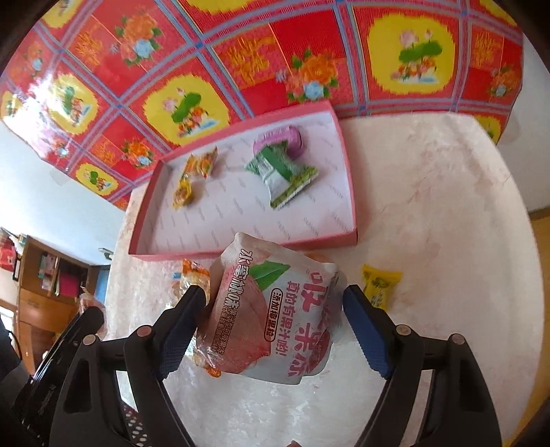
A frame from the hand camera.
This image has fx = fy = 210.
The range from the camera to the box @ column 240, row 203 is 23.3cm.
Straight-line distance, the box @ column 240, row 203 to the yellow candy @ column 380, row 283: 16.4cm.
The 3D distance between pixel column 283, row 233 and pixel column 282, row 185 comes to 4.5cm.
Pixel column 256, row 246 and pixel column 259, row 411 sit about 15.8cm from each other.
Between pixel column 257, row 75 and pixel column 354, row 110, the distance is 12.8cm.
In this image, pixel column 332, row 127 is behind the yellow candy @ column 380, row 283 by roughly 9.0cm.
